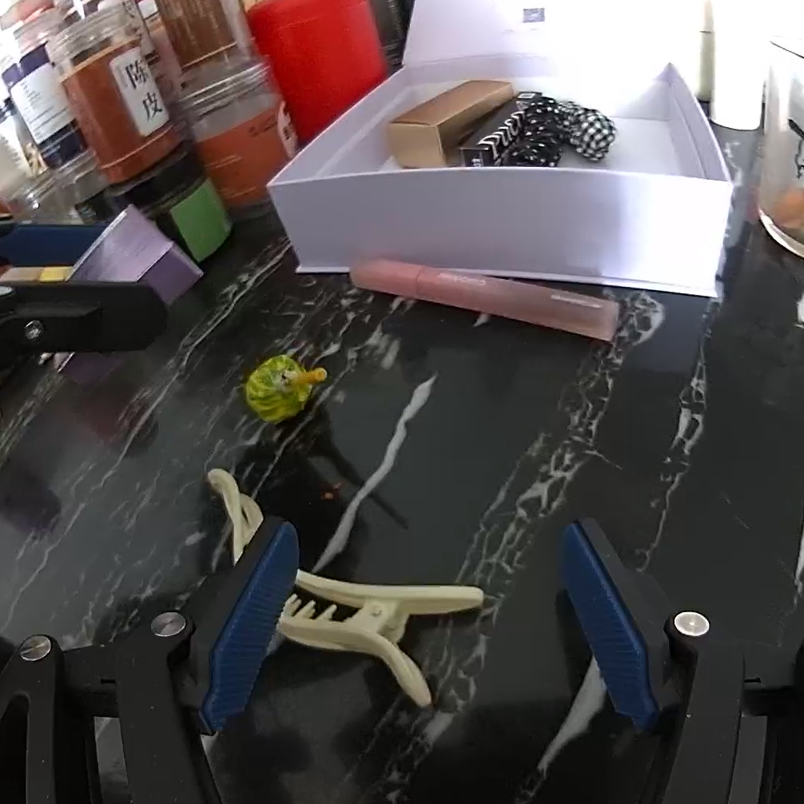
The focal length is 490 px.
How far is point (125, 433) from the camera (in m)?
0.219
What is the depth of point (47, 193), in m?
0.284
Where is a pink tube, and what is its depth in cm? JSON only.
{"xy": [489, 300], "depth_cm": 21.0}
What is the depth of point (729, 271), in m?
0.207
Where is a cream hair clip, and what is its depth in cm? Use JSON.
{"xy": [361, 615], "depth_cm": 12.4}
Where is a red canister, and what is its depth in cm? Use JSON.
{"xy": [321, 48], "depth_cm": 29.4}
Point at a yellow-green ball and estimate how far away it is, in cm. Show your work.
Position in the image: (279, 392)
Endpoints: (257, 416), (299, 362)
Span in the image = sqrt((299 - 257)^2 + (416 - 362)^2) = 68 px
Real span ≈ 2.7 cm
Distance from the camera = focal length * real span / span in the image = 490 * 2.7 / 68 = 19.5 cm
